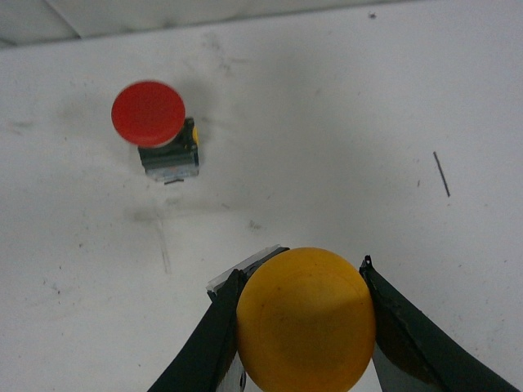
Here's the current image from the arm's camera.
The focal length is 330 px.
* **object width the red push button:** 3.8 cm.
